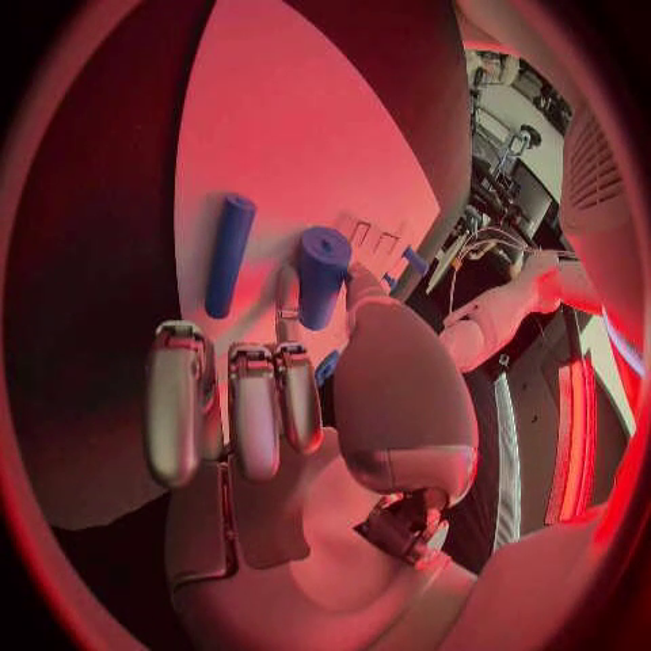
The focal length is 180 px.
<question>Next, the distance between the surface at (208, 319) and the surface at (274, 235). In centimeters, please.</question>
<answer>5.9cm</answer>
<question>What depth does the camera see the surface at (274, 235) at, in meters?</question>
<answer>0.100m</answer>
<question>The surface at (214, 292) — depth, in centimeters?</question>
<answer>7.9cm</answer>
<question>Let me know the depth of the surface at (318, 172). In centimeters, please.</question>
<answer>9.1cm</answer>
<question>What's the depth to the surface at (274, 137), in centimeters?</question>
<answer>6.3cm</answer>
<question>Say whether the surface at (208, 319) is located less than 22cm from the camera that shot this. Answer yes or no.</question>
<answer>yes</answer>
